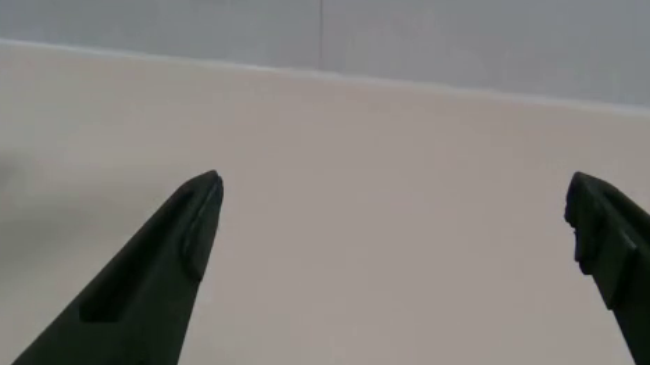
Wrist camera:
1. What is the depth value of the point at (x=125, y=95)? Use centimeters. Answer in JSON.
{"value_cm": 62.2}
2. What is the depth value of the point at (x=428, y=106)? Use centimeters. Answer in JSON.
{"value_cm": 58.5}
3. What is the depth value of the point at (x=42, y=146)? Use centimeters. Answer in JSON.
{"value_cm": 52.9}
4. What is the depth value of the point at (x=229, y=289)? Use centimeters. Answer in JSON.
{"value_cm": 36.2}
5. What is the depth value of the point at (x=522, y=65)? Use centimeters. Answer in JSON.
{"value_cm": 63.2}
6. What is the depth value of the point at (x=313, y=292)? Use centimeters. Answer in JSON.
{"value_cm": 35.8}
